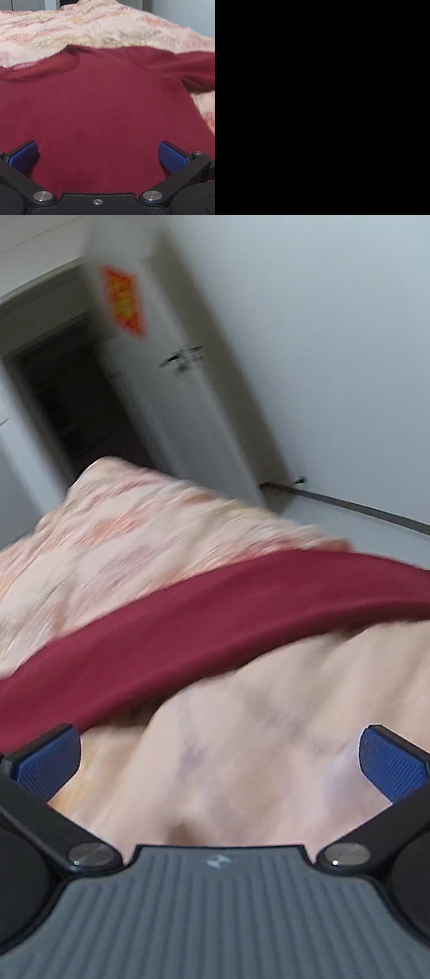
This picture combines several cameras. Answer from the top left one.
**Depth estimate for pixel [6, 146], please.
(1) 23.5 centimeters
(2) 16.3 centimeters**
2

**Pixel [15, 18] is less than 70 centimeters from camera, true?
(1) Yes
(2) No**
2

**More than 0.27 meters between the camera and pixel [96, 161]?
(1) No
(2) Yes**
1

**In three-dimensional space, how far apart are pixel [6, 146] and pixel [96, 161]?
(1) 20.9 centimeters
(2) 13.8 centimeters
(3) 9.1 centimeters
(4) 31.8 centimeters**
3

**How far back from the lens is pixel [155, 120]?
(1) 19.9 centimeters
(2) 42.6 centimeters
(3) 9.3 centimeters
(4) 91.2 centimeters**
1

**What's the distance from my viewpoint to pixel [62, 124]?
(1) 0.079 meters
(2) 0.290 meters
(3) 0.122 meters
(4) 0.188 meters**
4

